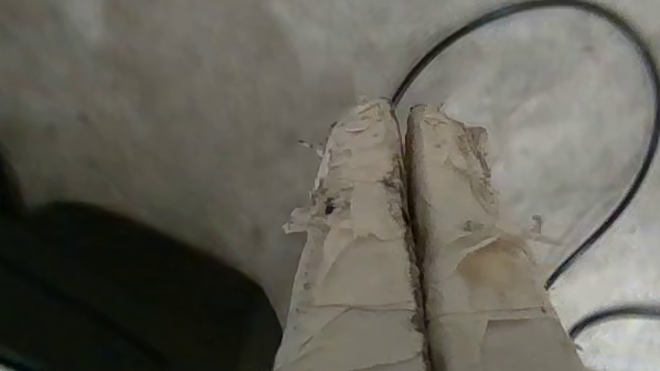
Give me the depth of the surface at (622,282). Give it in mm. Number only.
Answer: 557
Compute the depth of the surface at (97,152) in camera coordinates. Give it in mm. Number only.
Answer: 519
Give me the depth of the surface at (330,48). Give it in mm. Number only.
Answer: 465
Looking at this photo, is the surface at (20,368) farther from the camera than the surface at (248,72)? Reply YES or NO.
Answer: NO
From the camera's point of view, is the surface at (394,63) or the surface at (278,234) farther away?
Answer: surface at (278,234)
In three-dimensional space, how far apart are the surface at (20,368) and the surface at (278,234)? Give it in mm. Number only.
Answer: 271
